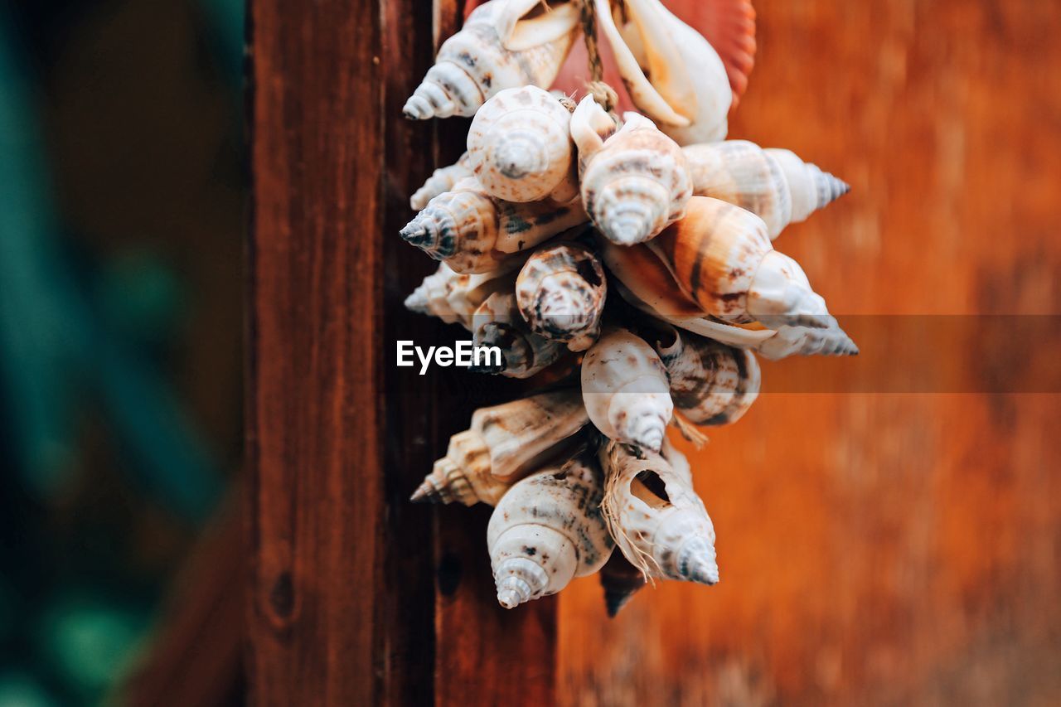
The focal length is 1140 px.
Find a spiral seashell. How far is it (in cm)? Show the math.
Location: (486, 227)
Edges: (401, 234), (586, 216)
Size in pixels = sqrt((586 - 401)^2 + (234 - 216)^2) = 186 px
True size ≈ 3.8 cm
Distance from the camera = focal length * true size / size in pixels = 1140 * 3.8 / 186 = 23.3 cm
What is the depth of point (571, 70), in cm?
27.6
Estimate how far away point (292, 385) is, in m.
0.317
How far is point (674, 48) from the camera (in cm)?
26.4
